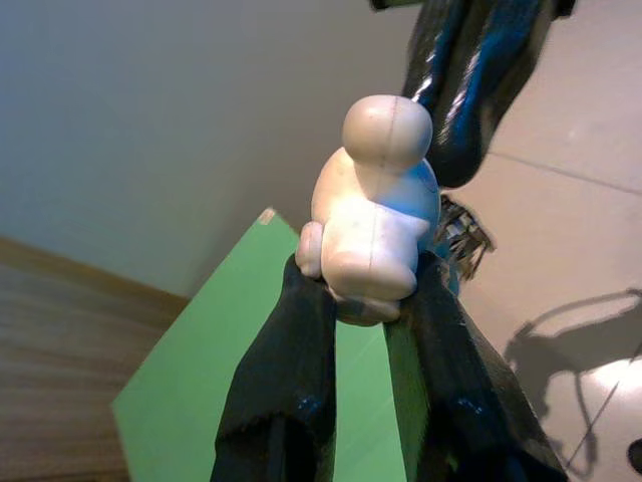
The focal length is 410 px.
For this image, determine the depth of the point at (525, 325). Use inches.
31.8
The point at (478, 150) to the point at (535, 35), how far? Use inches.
1.3
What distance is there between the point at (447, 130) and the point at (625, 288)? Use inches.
32.5
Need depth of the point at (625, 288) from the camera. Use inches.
29.1
